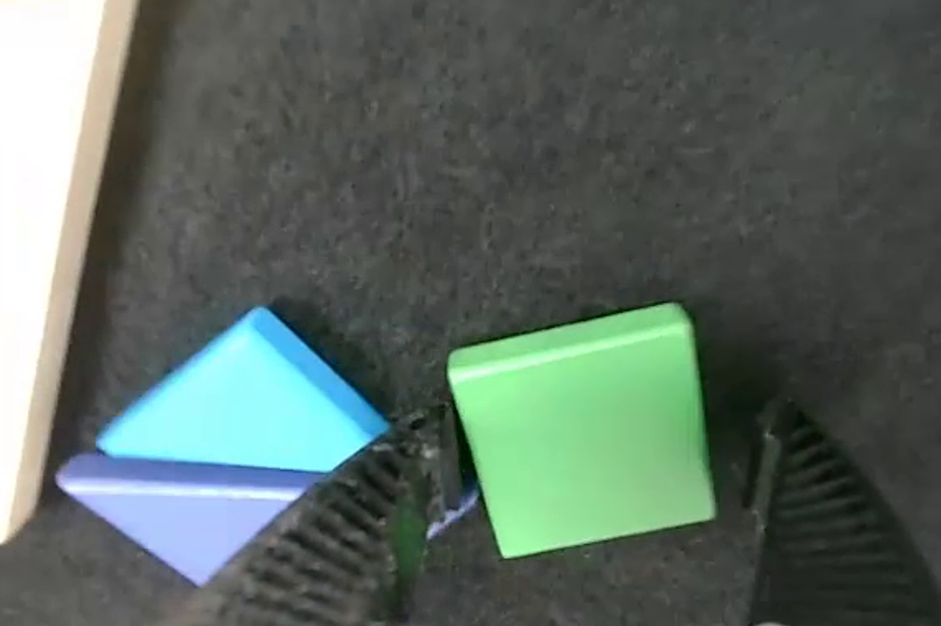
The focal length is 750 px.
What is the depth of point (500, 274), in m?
0.113
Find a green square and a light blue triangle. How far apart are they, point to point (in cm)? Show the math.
Green square: at (585, 429), depth ≈ 11.1 cm
Light blue triangle: at (238, 391), depth ≈ 10.9 cm
Offset across the image ≈ 5.1 cm
Depth offset = 11.1 - 10.9 = 0.2 cm
Total distance = √(offset across the image² + depth offset²) = √(5.1² + 0.2²) = 5.1 cm
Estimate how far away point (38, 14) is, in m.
0.095
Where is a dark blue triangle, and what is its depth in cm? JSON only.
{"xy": [178, 501], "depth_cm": 11.4}
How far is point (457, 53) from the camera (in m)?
0.101
